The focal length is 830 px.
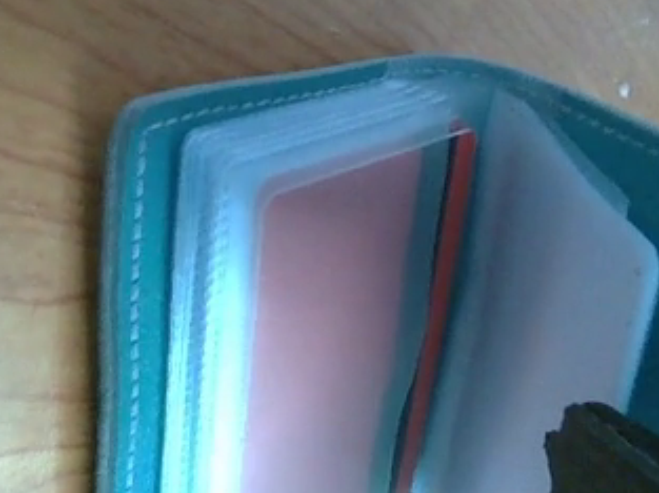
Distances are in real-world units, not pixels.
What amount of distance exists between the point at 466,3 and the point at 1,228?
9.9cm

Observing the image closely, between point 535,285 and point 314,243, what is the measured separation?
1.38 inches

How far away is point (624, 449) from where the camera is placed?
0.085 meters

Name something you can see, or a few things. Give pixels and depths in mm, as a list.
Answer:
- red credit card (438,325): 155 mm

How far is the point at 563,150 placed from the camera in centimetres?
12.3

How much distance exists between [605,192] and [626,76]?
12.3 cm

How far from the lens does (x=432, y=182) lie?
0.136 meters

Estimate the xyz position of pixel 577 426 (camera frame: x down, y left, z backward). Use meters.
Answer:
(0.018, -0.025, -0.092)

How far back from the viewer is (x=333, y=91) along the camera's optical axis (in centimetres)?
12.6

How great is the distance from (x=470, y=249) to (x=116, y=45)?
0.075 metres

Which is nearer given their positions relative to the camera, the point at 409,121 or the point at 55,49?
the point at 55,49

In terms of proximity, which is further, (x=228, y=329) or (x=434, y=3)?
(x=434, y=3)

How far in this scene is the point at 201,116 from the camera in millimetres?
107

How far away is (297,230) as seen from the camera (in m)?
0.115

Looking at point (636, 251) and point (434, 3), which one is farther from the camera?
point (434, 3)

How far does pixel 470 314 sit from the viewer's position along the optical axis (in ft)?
0.500

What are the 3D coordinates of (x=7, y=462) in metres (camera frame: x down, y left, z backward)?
(0.030, 0.044, -0.111)

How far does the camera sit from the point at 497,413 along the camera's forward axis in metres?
0.143
